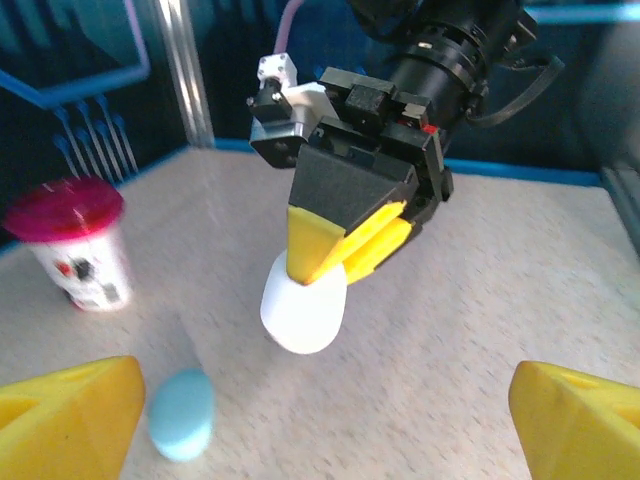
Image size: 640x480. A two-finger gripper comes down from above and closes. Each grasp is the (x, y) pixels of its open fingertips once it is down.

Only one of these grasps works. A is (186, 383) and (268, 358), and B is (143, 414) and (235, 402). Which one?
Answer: B

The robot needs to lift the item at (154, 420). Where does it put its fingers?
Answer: [[142, 425], [232, 412]]

